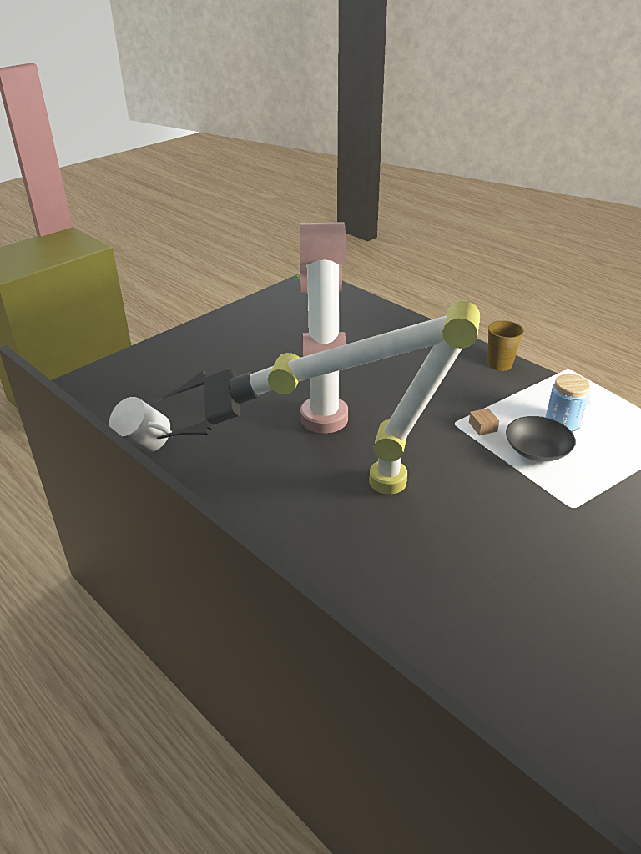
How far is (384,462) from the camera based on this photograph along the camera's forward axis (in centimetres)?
142.3

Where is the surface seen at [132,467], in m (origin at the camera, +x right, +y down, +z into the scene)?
(-0.361, 0.078, 1.380)

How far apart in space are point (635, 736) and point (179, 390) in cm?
103.7

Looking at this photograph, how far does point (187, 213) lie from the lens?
4.474m

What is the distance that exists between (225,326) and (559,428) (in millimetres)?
939

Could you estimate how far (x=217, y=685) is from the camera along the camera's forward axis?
159.6 centimetres

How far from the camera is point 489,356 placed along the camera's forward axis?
5.946 feet

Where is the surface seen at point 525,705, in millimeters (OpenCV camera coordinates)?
(308, 418, 1082)

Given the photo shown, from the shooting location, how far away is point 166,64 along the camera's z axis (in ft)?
18.765

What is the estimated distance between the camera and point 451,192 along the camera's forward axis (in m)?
4.738

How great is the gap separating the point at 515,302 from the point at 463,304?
7.942ft

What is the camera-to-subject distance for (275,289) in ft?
7.155

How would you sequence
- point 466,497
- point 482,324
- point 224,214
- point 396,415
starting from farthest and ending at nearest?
point 224,214 → point 482,324 → point 466,497 → point 396,415

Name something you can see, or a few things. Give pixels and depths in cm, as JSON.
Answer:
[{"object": "jar", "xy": [568, 400], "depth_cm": 155.4}, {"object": "bowl", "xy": [540, 438], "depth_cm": 158.8}]

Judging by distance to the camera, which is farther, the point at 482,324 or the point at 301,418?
the point at 482,324

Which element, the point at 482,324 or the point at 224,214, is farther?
the point at 224,214

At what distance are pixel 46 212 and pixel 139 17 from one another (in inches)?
151.68

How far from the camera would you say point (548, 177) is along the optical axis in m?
4.686
